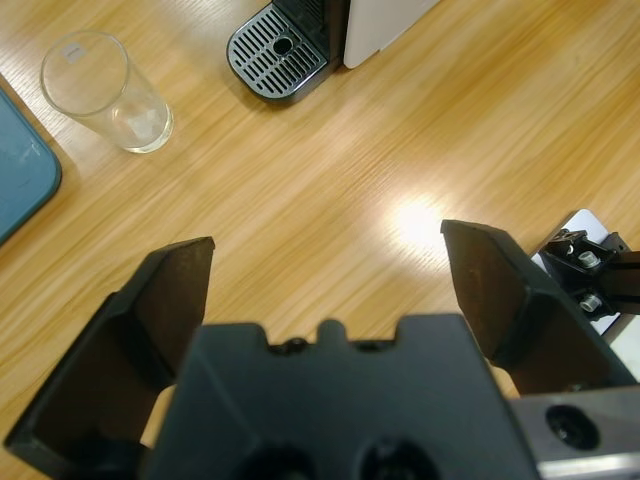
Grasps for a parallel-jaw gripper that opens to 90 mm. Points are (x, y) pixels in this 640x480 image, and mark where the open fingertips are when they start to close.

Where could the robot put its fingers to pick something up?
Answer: [[67, 128], [139, 51]]

